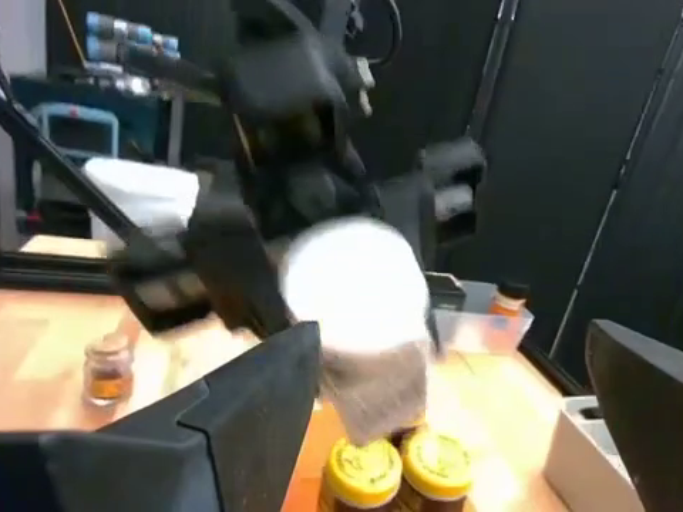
How far is the spice jar at x=110, y=354 from my fingertips? (Unit: mm) Leave out the unit. Answer: 422
